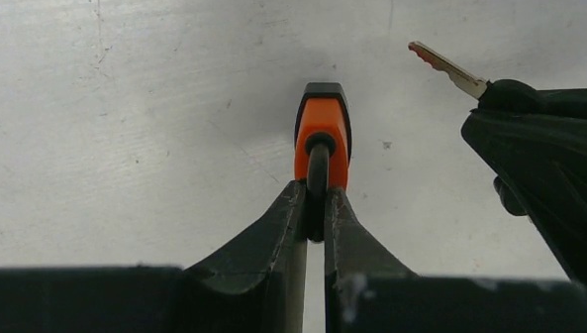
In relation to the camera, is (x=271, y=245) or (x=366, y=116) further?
(x=366, y=116)

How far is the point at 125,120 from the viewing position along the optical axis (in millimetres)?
207

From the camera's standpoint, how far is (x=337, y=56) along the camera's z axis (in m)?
0.208

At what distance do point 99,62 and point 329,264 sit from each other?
160mm

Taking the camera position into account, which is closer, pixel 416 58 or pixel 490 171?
pixel 416 58

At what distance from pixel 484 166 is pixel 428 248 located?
6.1 cm

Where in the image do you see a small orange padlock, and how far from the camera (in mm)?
(322, 132), 150 mm

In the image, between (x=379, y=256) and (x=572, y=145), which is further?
(x=572, y=145)

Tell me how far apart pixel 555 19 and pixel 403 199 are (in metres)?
0.129

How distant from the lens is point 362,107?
22.0 centimetres

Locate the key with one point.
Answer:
[447,69]

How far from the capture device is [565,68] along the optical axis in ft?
0.742

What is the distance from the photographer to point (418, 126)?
228 millimetres

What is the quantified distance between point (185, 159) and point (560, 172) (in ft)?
0.540

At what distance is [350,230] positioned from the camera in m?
0.100

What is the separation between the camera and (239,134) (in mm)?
216

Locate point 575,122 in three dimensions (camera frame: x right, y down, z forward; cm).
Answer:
(8.1, -1.2, 11.5)

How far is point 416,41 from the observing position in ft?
0.687

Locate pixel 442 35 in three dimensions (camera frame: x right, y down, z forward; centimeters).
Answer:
(7.7, -6.7, 21.0)
